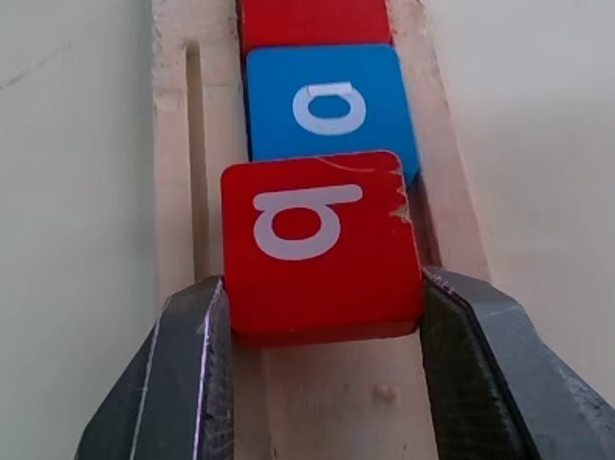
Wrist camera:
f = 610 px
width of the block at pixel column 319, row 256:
30mm
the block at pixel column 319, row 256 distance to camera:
94mm
